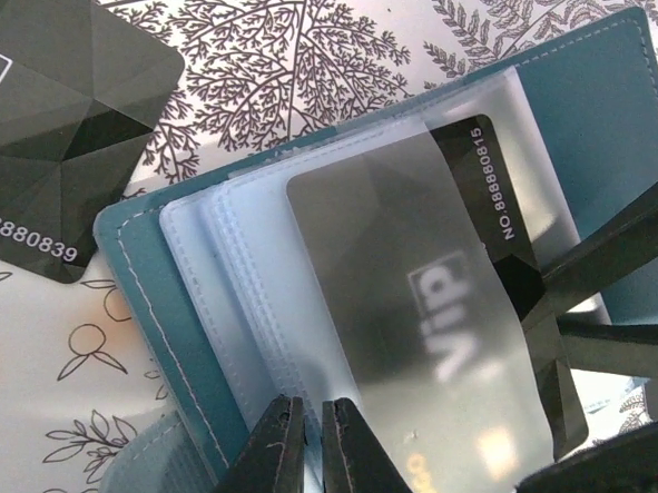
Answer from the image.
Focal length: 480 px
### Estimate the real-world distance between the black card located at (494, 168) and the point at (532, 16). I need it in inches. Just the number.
3.1

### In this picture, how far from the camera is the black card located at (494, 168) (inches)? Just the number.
4.6

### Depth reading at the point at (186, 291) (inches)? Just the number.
3.6

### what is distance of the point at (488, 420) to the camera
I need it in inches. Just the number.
4.4

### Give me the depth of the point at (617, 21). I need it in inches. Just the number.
5.4

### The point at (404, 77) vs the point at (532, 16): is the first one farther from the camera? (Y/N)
N

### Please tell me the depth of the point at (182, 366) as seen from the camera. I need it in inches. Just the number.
3.6

